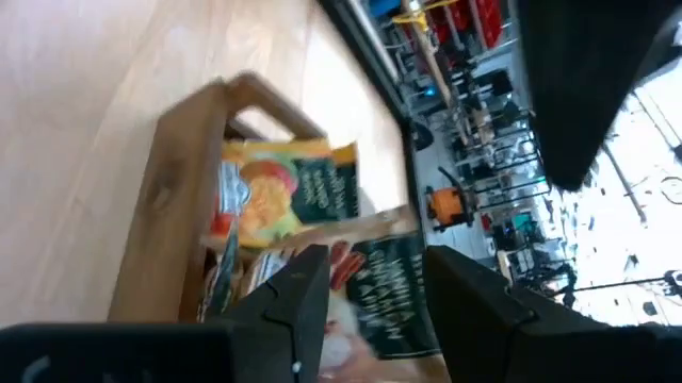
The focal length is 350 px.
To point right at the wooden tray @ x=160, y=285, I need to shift 80 mm left and 23 mm down.
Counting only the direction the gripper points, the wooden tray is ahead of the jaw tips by 13 mm.
